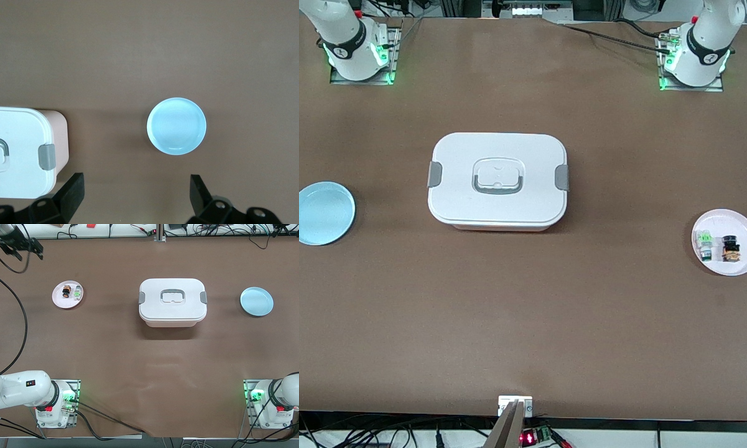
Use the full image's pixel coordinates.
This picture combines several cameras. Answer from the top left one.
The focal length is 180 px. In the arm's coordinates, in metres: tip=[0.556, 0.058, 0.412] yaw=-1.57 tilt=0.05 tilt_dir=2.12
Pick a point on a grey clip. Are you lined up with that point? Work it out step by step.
Grey clip: at (47, 156)
Going straight down, the gripper lands at: (151, 113)
Error right in the picture ≈ -0.252 m
Error up in the picture ≈ -0.085 m
Picture right, in the arm's axes = (cos(yaw), sin(yaw)) = (cos(-1.57), sin(-1.57)) = (0.001, -1.000)
Picture up, in the arm's axes = (-sin(yaw), cos(yaw)) = (1.000, 0.001)
Move = error right × picture right + error up × picture up = -0.252 × (0.001, -1.000) + (-0.085) × (1.000, 0.001) = (-0.085, 0.252) m
Target = tip + move = (0.556, 0.058) + (-0.085, 0.252) = (0.471, 0.310) m
Distance to move = √((-0.085)² + 0.252²) = 0.266 m
Lined up (within 0.02 m)? 0.266 ≥ 0.02, so no
